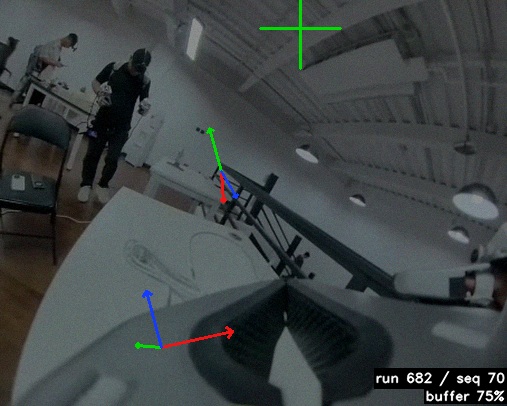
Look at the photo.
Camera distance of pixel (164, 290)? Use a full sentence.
From the viewpoint of this photo, pixel (164, 290) is 0.30m away.
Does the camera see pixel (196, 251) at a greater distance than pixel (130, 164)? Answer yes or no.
No
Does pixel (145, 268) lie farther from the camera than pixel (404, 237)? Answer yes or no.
No
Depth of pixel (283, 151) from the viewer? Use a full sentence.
In camera coordinates, pixel (283, 151) has a depth of 4.30m.
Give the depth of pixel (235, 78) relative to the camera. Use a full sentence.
The distance between the lens and pixel (235, 78) is 3.30m.
